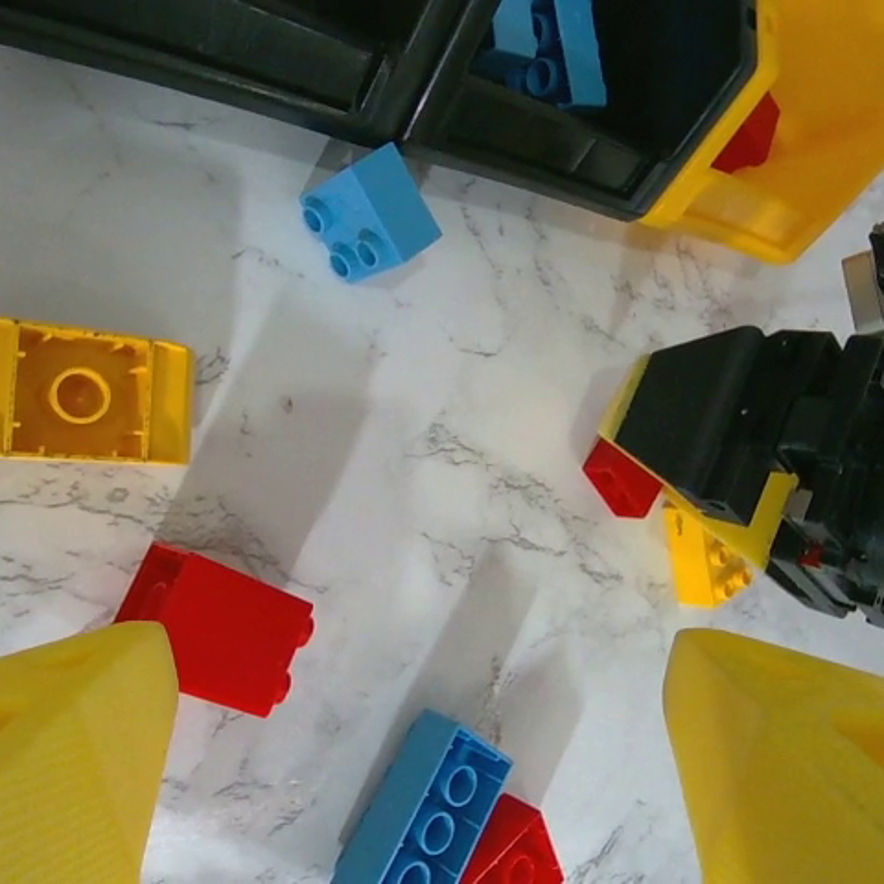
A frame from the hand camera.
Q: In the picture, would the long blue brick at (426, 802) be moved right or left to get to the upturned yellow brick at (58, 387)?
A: left
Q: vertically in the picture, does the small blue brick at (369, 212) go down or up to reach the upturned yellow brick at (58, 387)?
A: down
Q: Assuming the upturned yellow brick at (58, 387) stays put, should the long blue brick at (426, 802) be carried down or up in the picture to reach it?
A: up
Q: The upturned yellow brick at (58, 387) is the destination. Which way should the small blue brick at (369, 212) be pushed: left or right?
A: left
